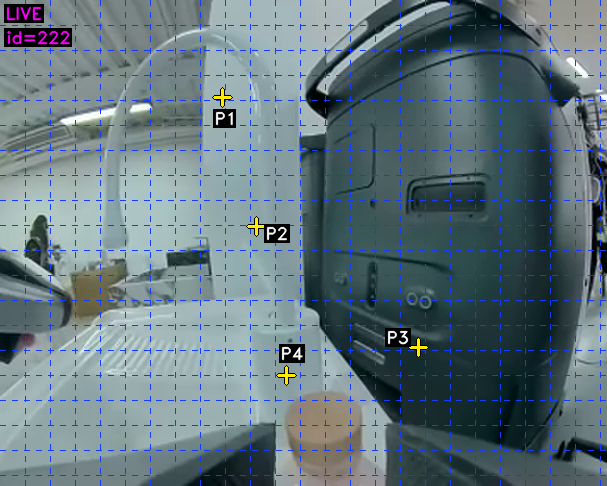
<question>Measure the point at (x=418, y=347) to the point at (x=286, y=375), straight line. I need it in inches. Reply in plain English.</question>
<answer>I get 11.7 in.</answer>
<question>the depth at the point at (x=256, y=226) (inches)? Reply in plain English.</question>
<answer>It's 25.3 in away.</answer>
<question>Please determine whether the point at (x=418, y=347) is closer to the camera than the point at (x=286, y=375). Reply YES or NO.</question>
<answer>NO</answer>
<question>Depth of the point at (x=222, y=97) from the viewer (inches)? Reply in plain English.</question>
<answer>Around 24.5 in.</answer>
